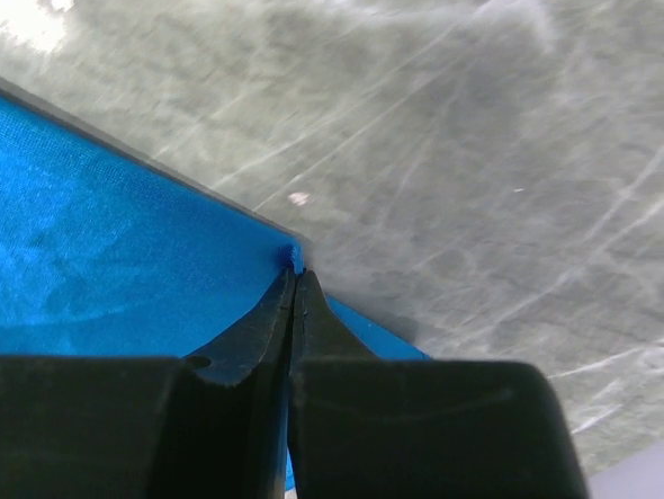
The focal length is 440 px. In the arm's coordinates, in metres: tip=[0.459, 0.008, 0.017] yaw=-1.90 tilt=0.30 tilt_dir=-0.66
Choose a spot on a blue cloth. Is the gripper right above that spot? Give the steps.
Blue cloth: pixel (80, 251)
Spot straight below the gripper: (296, 276)
Gap right in the picture ~ -0.067 m
Gap up in the picture ~ 0.016 m
Picture right, in the arm's axes = (cos(yaw), sin(yaw)) = (cos(-1.90), sin(-1.90)) = (-0.323, -0.946)
Picture up, in the arm's axes = (-sin(yaw), cos(yaw)) = (0.946, -0.323)
Move = gap right * picture right + gap up * picture up = -0.067 * (-0.323, -0.946) + 0.016 * (0.946, -0.323) = (0.037, 0.058) m
Target = tip + move = (0.459, 0.008) + (0.037, 0.058) = (0.496, 0.066) m
Length of the move = sqrt(0.037**2 + 0.058**2) = 0.069 m
Lined up (within 0.02 m)? 0.069 >= 0.02, so no
